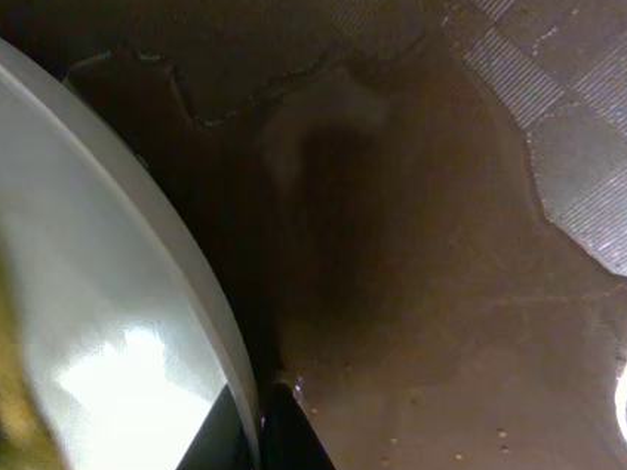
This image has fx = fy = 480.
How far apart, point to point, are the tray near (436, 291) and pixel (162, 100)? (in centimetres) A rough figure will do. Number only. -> 6
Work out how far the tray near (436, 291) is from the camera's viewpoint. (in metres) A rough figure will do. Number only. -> 0.09
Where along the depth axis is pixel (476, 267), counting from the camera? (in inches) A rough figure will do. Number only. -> 3
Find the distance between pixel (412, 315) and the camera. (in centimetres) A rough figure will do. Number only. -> 9
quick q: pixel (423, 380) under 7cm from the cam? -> no
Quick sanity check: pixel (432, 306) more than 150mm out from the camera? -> no
